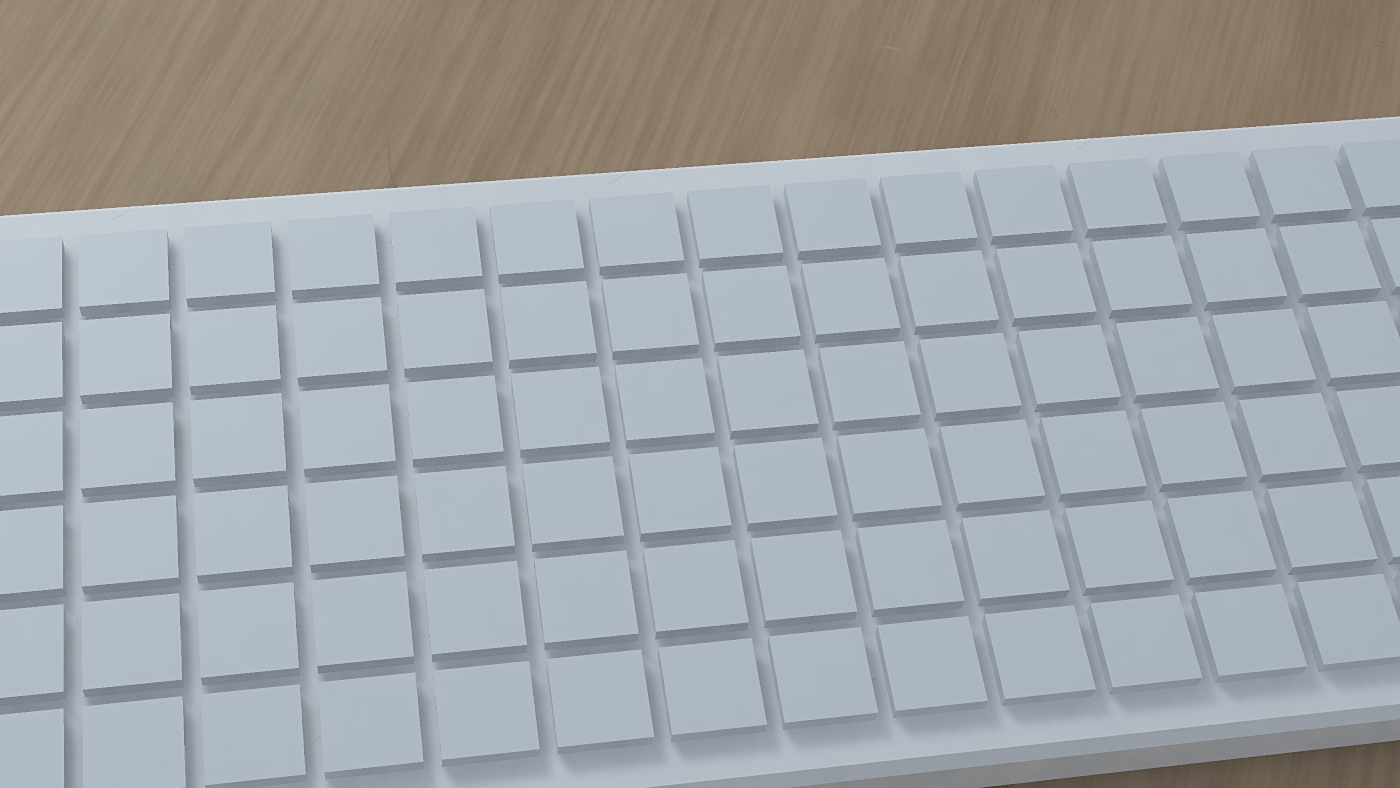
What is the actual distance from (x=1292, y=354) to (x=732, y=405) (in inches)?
4.21

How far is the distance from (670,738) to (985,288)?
0.359 feet

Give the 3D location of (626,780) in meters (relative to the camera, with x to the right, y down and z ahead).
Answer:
(-0.012, 0.064, 0.373)

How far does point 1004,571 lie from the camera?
39.6 centimetres

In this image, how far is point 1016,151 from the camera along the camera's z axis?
450 mm

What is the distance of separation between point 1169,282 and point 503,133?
136 millimetres

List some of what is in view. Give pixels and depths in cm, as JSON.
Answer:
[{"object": "keyboard", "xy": [712, 472], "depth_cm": 40.2}]

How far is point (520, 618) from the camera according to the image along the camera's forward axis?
0.384 m

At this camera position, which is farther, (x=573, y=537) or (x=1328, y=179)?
(x=1328, y=179)

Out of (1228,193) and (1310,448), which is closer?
(1310,448)

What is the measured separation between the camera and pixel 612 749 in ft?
1.233

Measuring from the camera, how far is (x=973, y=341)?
1.382 feet

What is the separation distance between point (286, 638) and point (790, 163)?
139 millimetres

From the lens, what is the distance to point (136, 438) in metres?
0.396

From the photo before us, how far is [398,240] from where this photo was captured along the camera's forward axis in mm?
423

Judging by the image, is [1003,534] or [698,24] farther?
[698,24]

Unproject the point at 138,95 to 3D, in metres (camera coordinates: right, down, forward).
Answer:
(-0.113, -0.060, 0.458)

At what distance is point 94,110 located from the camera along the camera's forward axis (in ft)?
1.492
